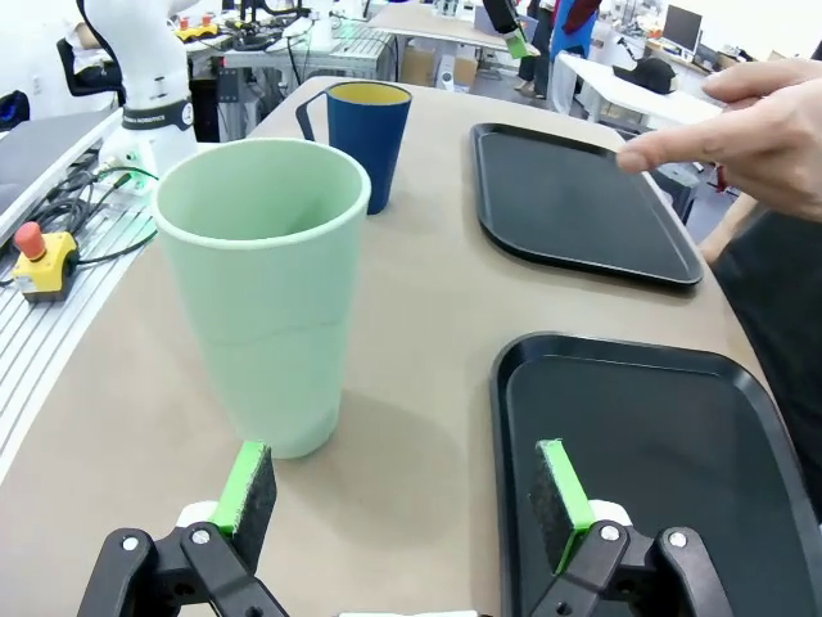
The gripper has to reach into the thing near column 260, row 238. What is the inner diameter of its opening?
8.2 cm
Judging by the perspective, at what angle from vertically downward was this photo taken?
47°
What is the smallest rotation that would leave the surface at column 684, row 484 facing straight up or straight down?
0°
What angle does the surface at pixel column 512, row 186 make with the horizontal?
0°
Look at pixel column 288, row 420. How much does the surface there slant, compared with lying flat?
86°
